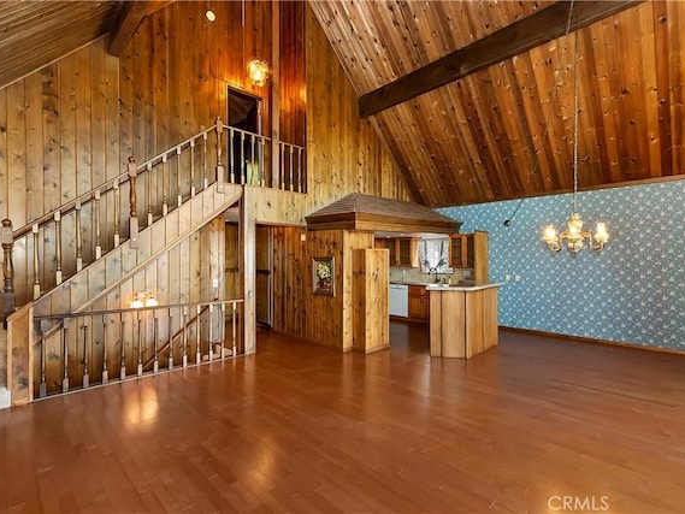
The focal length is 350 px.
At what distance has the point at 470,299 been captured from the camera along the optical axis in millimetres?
5597

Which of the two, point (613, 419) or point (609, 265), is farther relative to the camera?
point (609, 265)

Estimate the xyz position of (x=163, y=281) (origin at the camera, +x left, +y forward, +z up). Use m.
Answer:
(3.00, 6.04, -0.40)

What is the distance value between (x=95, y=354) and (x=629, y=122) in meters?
8.78

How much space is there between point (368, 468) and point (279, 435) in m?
0.91

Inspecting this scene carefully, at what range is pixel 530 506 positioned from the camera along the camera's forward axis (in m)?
2.19

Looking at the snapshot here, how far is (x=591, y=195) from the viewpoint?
21.3 feet

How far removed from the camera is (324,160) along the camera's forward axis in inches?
284

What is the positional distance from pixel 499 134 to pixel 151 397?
6.79 m

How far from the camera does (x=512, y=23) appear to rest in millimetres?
5206

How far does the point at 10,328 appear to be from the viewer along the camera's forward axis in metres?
3.61

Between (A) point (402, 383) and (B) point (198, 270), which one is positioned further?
(B) point (198, 270)

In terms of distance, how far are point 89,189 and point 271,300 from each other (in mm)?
3914

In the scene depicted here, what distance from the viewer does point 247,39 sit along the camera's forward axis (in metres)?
7.02

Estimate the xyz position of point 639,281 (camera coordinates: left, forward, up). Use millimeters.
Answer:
(-5132, 5948, -415)

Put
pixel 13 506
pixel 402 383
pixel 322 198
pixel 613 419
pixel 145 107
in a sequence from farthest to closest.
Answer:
pixel 322 198 → pixel 145 107 → pixel 402 383 → pixel 613 419 → pixel 13 506

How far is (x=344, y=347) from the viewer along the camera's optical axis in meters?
6.03

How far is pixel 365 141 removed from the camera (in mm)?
8120

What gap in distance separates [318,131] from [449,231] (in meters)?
3.73

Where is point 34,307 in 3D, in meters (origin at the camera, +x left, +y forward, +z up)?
(3.38, 4.00, -0.56)

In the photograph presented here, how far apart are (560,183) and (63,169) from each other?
27.2 feet

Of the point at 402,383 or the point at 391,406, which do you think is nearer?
the point at 391,406

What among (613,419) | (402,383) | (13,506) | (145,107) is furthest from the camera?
(145,107)
